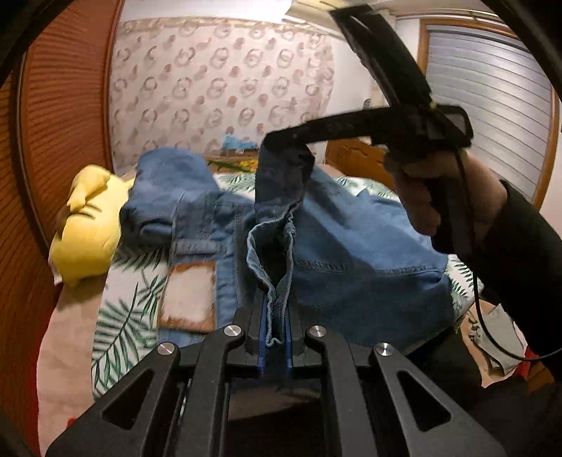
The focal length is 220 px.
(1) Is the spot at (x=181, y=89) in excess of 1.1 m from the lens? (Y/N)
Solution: Y
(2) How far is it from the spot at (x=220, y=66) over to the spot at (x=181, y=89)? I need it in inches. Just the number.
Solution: 15.2
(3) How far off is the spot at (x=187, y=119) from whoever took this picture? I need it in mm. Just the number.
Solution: 1577
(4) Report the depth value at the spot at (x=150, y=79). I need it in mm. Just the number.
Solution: 1240
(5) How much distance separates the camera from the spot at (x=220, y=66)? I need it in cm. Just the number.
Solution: 139.0
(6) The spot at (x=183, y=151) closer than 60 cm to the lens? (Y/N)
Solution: Y
